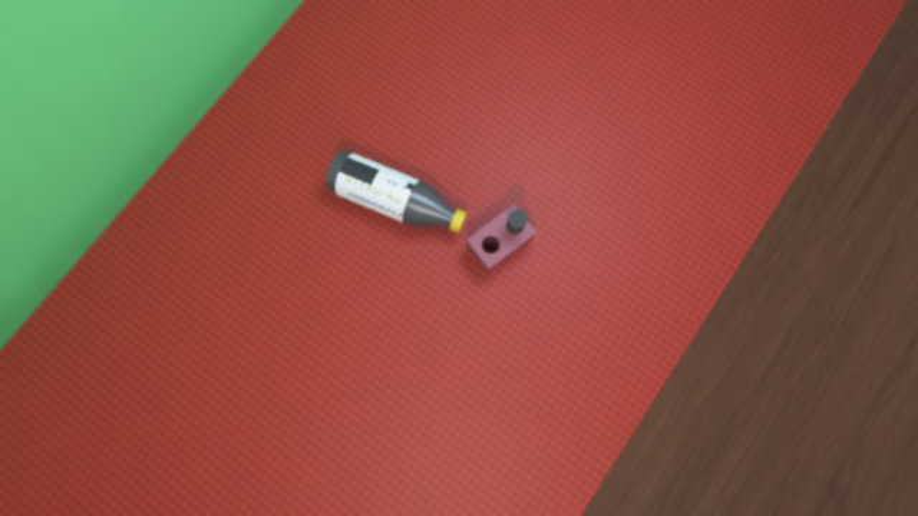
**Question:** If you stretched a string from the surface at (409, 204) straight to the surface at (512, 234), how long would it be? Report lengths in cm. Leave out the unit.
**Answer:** 14.1

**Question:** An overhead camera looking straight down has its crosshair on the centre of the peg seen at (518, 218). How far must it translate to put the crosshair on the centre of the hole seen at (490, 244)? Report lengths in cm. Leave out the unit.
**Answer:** 4.1

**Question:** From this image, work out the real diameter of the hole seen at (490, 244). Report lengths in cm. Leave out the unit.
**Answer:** 2.4

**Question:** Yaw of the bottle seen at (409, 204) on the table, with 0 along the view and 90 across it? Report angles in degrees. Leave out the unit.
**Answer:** 64

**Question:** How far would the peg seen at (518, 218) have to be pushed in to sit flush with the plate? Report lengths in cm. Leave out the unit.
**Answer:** 3.6

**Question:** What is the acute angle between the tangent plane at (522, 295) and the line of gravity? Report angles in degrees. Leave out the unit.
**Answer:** 90

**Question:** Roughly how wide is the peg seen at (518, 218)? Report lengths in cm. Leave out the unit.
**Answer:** 2.4

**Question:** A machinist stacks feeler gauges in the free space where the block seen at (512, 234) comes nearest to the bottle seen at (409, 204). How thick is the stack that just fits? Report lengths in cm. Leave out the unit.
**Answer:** 1.7

